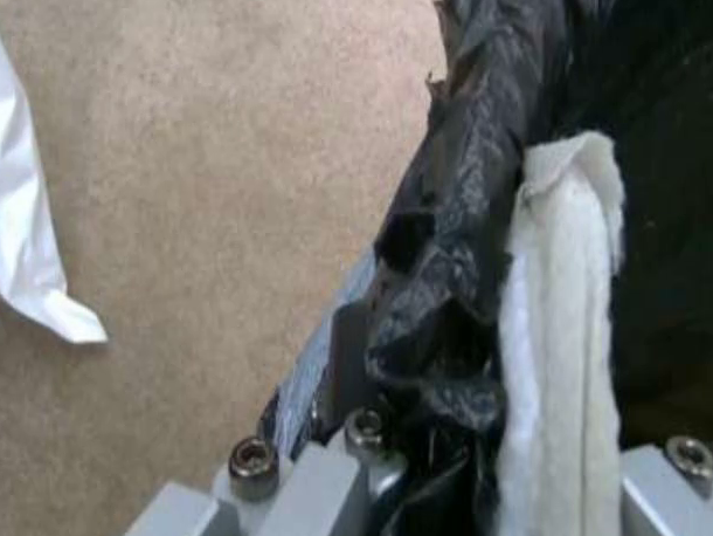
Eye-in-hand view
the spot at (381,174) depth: 641 mm
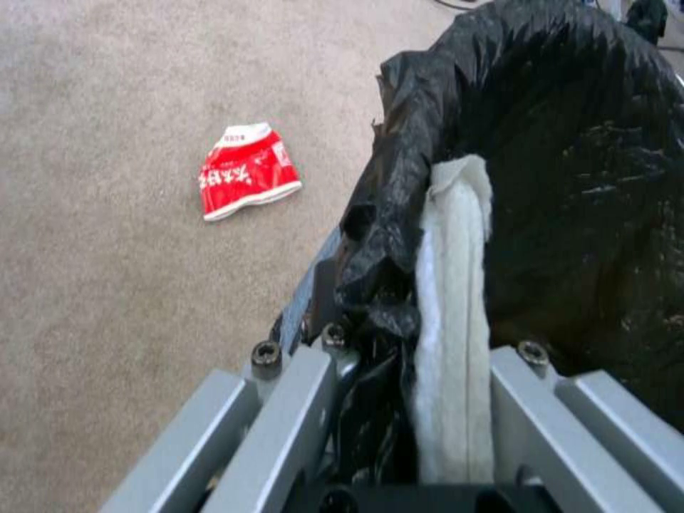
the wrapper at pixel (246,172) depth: 549 mm
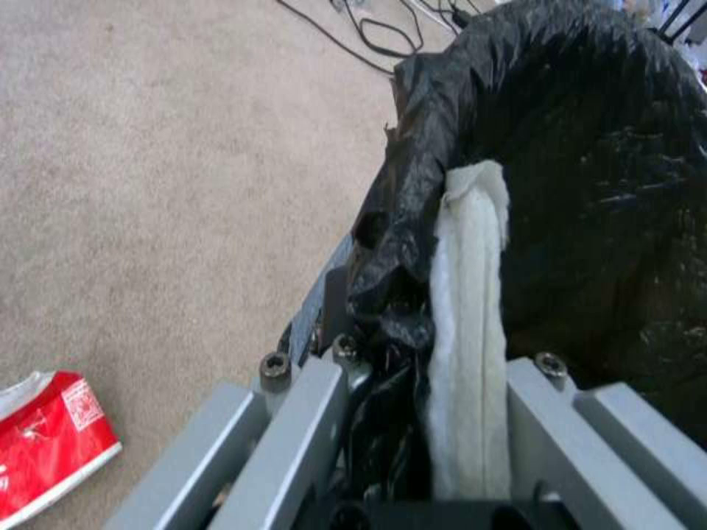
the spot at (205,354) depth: 452 mm
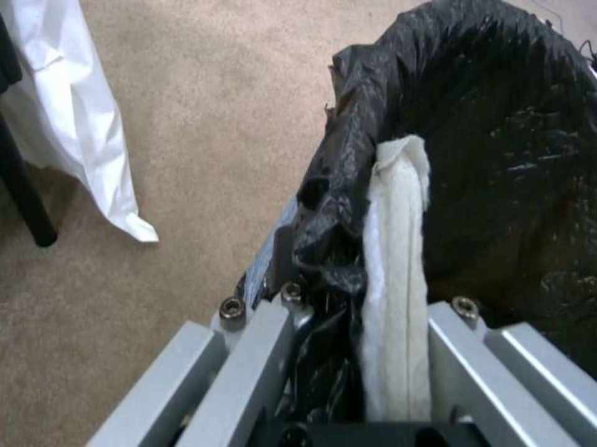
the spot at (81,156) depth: 357 mm
